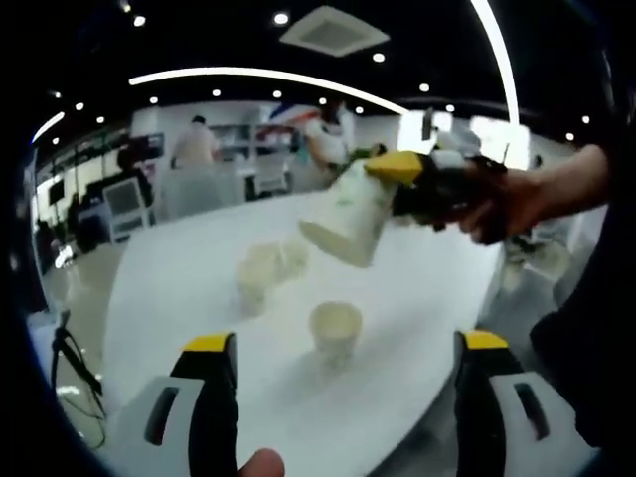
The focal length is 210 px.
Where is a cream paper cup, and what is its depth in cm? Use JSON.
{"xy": [345, 224], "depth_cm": 15.9}
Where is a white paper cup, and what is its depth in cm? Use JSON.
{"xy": [334, 322], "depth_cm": 26.3}
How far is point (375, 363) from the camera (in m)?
0.296
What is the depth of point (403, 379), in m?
0.265
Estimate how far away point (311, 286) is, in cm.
47.7
